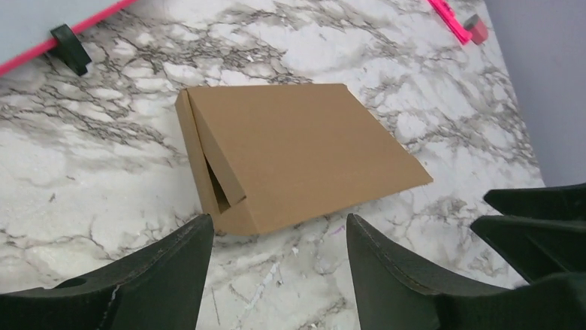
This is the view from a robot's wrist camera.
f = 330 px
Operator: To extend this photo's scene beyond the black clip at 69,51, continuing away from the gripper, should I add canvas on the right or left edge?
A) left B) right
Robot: A) left
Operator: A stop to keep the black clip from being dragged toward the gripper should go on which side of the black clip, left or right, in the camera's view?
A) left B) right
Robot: B) right
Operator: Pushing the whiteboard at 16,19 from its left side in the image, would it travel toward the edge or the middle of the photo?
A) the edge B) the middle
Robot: B) the middle
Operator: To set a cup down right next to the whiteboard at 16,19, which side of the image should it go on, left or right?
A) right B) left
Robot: B) left
